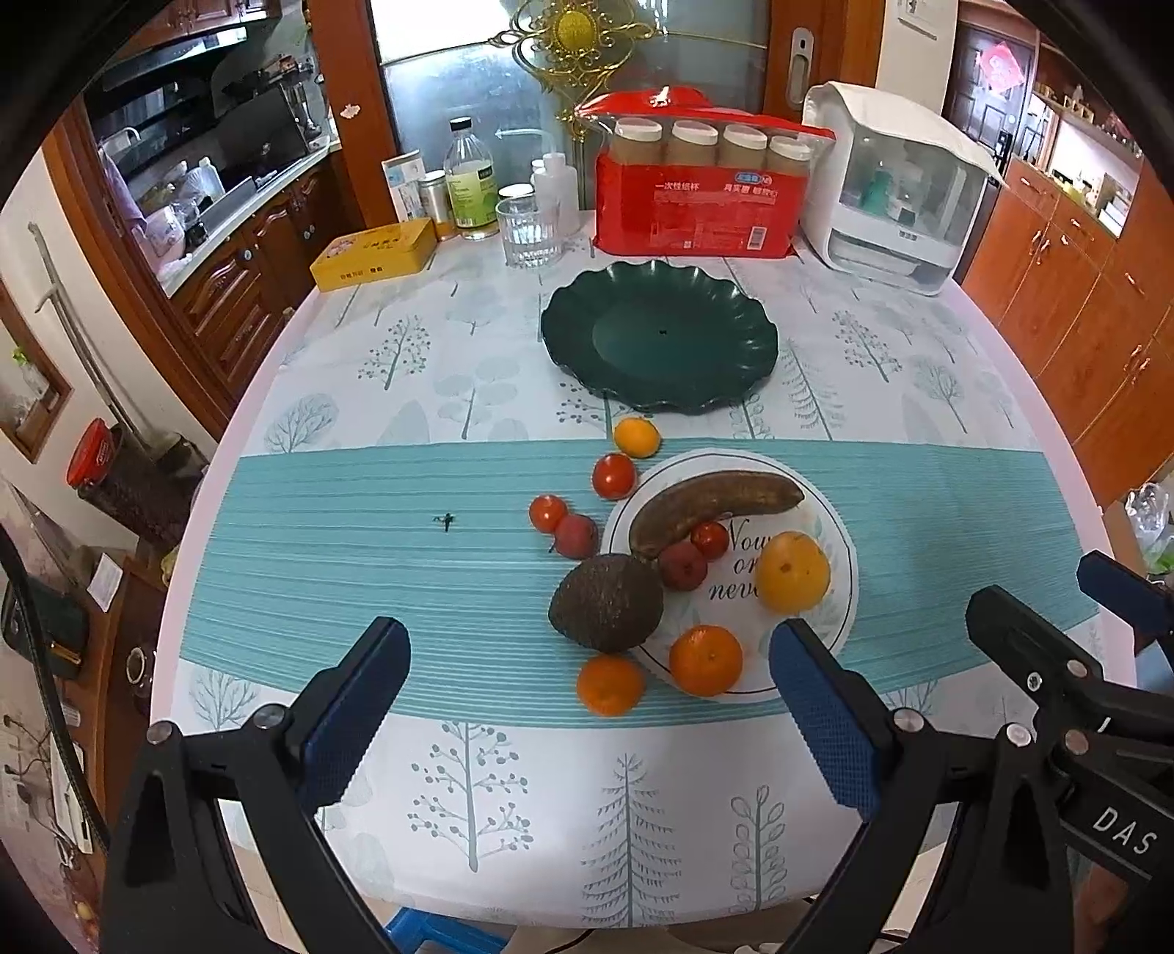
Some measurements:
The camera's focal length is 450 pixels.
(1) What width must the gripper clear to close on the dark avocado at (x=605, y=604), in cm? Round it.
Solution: That'd be about 6 cm.
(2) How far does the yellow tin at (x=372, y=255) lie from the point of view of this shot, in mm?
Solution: Somewhere near 524 mm.
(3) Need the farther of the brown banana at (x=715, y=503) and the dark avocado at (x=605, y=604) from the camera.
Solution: The brown banana sits farther back.
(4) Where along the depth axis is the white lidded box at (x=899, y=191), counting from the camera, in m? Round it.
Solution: I'd say 0.41 m.
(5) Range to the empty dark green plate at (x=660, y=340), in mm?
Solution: Depth: 438 mm.
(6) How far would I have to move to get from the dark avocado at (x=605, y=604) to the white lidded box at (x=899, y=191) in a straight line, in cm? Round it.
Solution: Around 67 cm, point to point.
